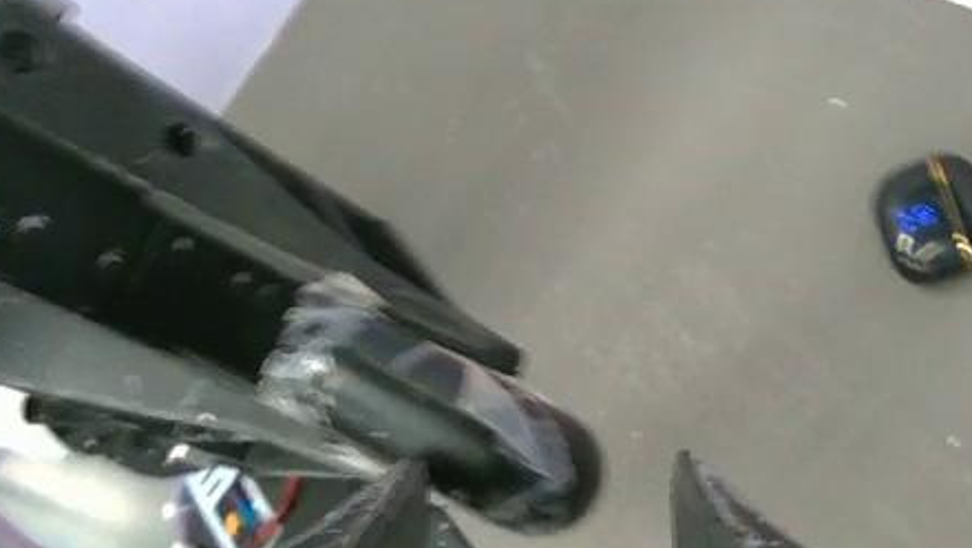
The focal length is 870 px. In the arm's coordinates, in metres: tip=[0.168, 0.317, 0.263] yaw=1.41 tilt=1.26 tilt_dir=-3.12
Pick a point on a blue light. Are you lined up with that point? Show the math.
Blue light: pixel (913, 219)
Where the gripper would land, going straight down: (550, 482)
Error right in the image ≈ 0.048 m
Error up in the image ≈ 0.145 m
Image right, in the arm's axes = (cos(yaw), sin(yaw)) = (cos(1.41), sin(1.41)) = (0.160, 0.987)
Image up, in the arm's axes = (-sin(yaw), cos(yaw)) = (-0.987, 0.160)
Move = error right × image right + error up × image up = 0.048 × (0.160, 0.987) + 0.145 × (-0.987, 0.160) = (-0.135, 0.071) m
Goal = tip + move = (0.168, 0.317) + (-0.135, 0.071) = (0.033, 0.388) m
Distance to move = √((-0.135)² + 0.071²) = 0.153 m
Lined up (within 0.02 m)? 0.153 ≥ 0.02, so no
